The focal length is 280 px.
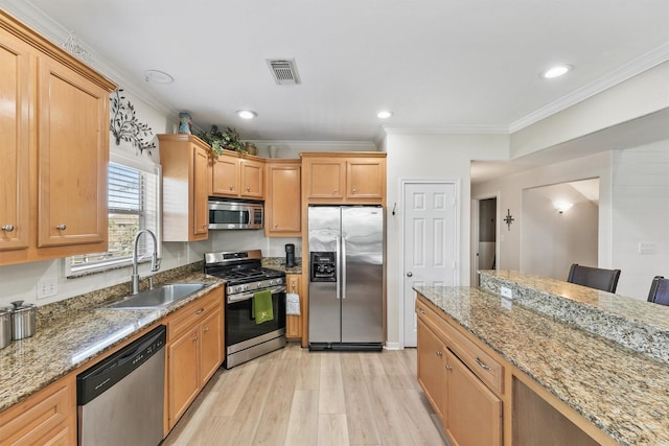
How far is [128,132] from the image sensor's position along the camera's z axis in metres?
2.30

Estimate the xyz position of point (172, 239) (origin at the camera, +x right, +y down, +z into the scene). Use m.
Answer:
(-1.56, 0.16, 2.69)

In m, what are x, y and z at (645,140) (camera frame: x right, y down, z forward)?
(2.96, -0.79, 2.65)

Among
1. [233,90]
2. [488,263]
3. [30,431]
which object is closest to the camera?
[30,431]

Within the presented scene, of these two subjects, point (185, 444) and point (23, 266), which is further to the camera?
point (185, 444)

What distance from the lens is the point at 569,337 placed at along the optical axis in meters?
1.40

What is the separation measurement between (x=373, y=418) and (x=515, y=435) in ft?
3.95

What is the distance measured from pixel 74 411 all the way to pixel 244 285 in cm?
176

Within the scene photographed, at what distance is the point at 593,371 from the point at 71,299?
2.77m

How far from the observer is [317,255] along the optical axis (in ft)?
10.6

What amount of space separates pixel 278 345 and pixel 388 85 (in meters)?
2.95

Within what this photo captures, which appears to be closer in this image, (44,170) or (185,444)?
(44,170)

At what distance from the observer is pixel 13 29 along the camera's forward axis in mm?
1170

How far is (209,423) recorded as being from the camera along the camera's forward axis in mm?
2080

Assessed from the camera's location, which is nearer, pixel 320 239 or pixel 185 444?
pixel 185 444

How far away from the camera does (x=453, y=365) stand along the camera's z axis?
1.69 m

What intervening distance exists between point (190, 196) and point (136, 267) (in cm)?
82

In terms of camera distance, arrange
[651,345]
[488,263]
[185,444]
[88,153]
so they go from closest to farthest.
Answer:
[651,345], [88,153], [185,444], [488,263]

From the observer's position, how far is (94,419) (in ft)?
4.12

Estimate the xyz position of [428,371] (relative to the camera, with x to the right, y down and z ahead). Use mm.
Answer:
(714, 1133, 2121)

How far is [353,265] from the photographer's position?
126 inches

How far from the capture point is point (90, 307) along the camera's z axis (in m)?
1.90

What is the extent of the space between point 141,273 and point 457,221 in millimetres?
3342
